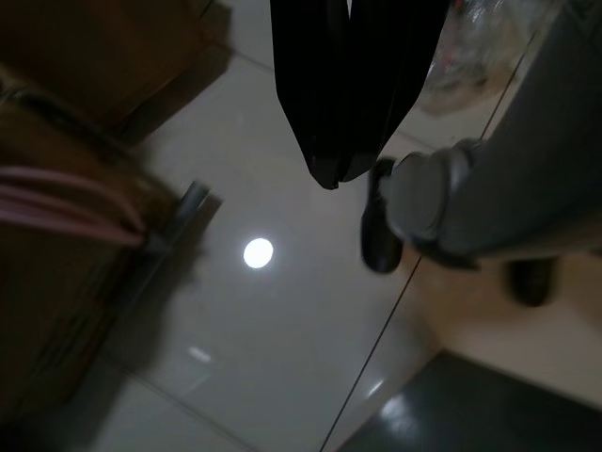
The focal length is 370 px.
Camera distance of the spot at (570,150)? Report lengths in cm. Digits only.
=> 12.7
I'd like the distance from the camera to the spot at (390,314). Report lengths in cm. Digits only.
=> 61.6
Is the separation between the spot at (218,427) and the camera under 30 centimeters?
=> no
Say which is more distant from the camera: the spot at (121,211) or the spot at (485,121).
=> spot at (485,121)
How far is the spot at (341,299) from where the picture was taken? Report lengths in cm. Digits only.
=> 62.9
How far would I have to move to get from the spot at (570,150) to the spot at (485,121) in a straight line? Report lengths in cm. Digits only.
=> 57.8
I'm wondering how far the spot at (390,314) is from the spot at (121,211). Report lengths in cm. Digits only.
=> 43.3
